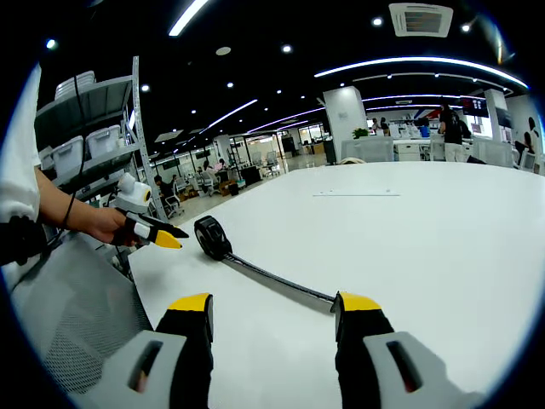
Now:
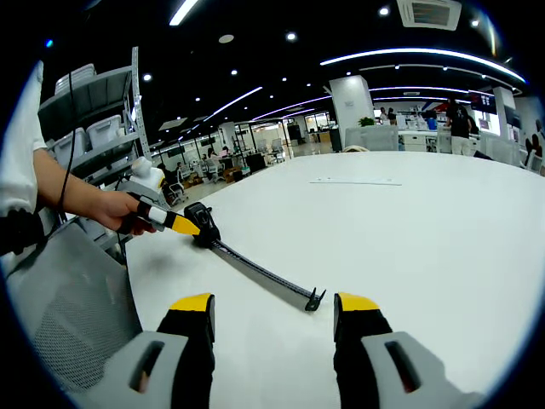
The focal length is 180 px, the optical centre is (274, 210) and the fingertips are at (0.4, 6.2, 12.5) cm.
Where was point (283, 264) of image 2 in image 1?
[294, 273]
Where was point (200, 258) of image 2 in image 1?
[212, 270]
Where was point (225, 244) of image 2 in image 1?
[238, 257]
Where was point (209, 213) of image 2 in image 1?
[220, 227]
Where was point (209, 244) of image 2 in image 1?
[222, 256]
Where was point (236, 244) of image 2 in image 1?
[249, 257]
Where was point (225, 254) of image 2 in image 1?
[240, 266]
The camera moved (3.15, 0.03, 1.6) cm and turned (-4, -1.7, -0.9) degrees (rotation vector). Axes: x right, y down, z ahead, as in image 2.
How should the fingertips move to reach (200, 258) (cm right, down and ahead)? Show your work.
Match in image 1: (212, 270)
Lens distortion: too large to triangulate
Estimated depth ≈ 31.1 cm
Right of the camera ≈ -14.0 cm
Down from the camera ≈ 9.0 cm
From the fingertips = (right, down, depth) - fingertips = (-14.0, 9.0, 31.1) - (0.4, 6.2, 12.5) = (-14.4, 2.8, 18.6) cm
Between the fingers? no
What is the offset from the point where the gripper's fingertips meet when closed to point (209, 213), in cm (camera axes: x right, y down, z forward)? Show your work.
Match in image 1: (220, 227)
Lens distortion: too large to triangulate
Estimated depth ≈ 34.9 cm
Right of the camera ≈ -13.4 cm
Down from the camera ≈ 0.6 cm
From the fingertips = (right, down, depth) - fingertips = (-13.4, 0.6, 34.9) - (0.4, 6.2, 12.5) = (-13.8, -5.6, 22.4) cm
Between the fingers? no
